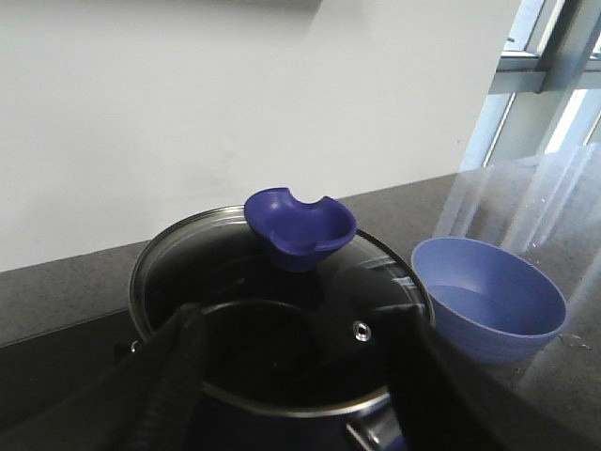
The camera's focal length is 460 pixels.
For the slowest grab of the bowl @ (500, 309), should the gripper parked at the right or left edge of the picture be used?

Left

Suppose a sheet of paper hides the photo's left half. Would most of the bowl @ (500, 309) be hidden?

No

